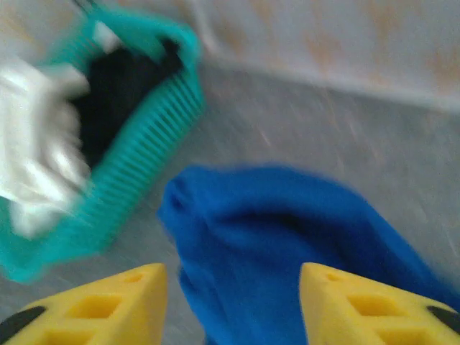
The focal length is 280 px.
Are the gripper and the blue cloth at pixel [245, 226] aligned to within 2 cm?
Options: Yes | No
No
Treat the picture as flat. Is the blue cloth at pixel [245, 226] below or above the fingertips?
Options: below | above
above
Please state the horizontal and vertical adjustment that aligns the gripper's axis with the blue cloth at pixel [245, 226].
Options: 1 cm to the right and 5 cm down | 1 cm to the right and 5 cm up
1 cm to the right and 5 cm down
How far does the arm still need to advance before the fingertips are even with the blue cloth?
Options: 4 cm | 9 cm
9 cm
